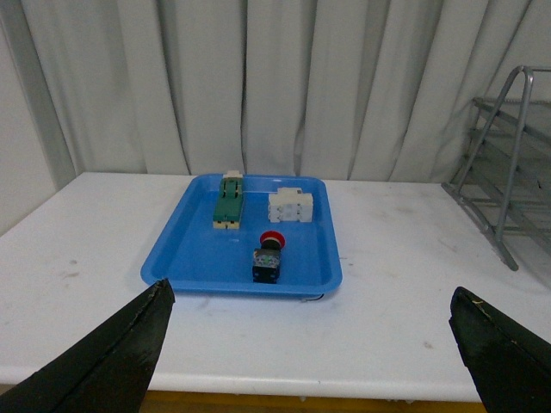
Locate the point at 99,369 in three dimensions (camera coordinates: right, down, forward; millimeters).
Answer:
(-34, 31, 66)

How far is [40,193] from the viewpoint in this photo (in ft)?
2.138

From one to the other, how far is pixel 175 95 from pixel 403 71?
1.393 feet

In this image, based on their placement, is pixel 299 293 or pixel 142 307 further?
pixel 299 293

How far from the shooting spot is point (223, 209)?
582mm

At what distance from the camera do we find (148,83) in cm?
63.2

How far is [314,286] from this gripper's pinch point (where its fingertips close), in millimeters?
332

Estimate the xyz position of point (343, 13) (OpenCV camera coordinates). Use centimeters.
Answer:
(10.9, -32.0, 55.0)

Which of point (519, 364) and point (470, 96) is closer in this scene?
point (519, 364)

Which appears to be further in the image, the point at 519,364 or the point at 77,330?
the point at 77,330

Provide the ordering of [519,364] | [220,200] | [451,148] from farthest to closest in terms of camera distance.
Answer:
[451,148] → [220,200] → [519,364]

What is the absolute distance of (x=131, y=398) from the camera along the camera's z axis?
80mm

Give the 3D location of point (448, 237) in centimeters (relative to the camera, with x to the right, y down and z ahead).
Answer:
(29.1, 4.2, 57.3)

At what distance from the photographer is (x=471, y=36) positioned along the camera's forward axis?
0.567 m

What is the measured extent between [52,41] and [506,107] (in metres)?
0.814

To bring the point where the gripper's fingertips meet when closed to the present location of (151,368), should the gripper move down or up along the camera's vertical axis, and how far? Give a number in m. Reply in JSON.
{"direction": "down", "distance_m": 0.019}

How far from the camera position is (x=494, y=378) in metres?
0.082

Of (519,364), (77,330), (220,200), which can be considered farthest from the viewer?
(220,200)

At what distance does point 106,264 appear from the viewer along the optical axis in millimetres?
502

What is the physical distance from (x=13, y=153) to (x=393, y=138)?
0.698 metres

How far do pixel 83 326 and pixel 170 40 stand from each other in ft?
1.562

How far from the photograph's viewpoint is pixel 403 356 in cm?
37.8

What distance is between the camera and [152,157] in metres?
0.720

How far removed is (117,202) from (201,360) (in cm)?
40.3

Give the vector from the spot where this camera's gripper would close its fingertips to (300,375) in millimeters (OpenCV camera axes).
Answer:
(17, 150, 255)

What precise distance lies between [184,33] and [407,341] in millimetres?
576

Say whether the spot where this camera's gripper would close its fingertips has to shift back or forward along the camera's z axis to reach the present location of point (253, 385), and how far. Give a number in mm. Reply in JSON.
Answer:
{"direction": "forward", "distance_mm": 249}
